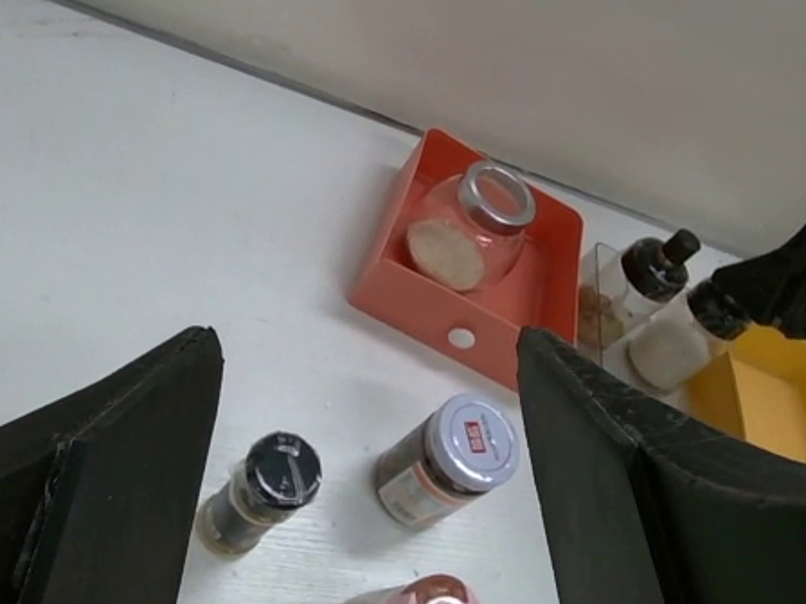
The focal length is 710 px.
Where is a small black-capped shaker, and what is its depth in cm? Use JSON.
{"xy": [276, 479], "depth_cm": 35.6}
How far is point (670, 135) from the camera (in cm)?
80.4
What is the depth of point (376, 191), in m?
0.67
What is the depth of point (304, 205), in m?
0.62
